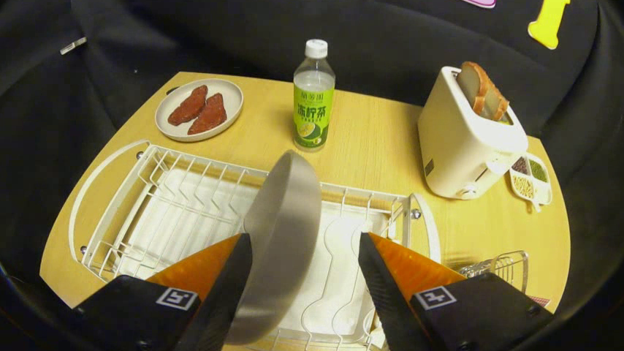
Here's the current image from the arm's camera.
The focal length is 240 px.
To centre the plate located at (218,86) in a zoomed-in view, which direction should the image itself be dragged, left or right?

right

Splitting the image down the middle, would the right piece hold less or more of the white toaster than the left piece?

more

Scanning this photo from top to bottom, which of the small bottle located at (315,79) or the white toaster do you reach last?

the white toaster

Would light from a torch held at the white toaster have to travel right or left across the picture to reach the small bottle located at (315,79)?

left

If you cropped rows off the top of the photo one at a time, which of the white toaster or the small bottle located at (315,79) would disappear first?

the small bottle

